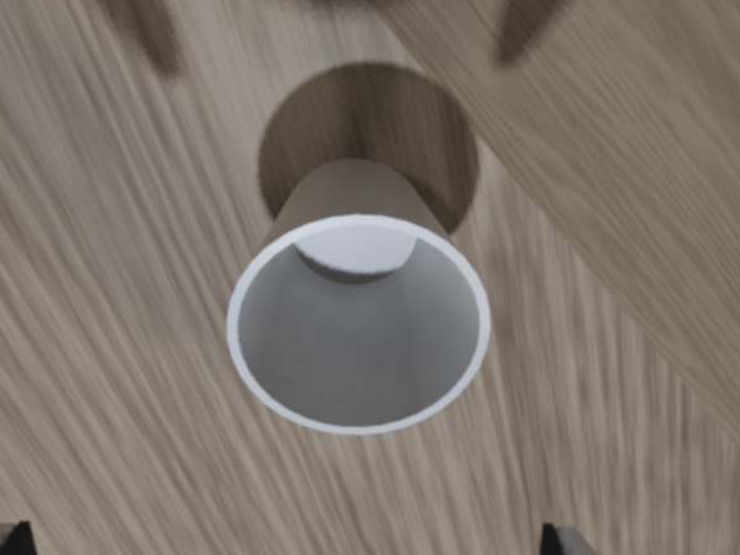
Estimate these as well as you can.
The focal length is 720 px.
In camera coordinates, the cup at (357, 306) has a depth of 27.8 cm.
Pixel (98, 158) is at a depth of 26.3 cm.
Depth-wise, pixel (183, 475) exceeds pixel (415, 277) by 6.9 cm.
